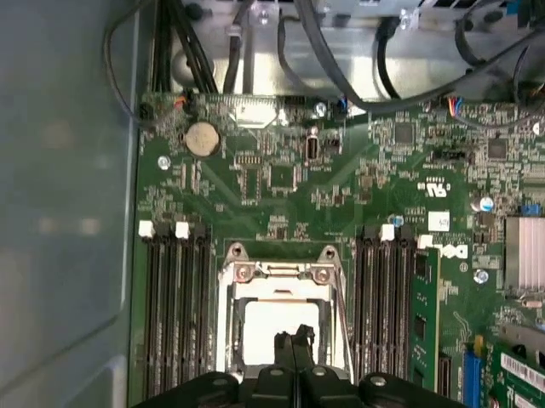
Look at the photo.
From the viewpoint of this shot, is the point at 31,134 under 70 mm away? No.
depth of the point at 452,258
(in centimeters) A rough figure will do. 21 cm.
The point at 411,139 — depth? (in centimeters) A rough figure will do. 21 cm.
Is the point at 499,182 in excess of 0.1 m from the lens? Yes.
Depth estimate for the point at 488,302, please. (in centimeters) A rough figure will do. 20 cm.
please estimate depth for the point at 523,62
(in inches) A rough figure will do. 8 in.
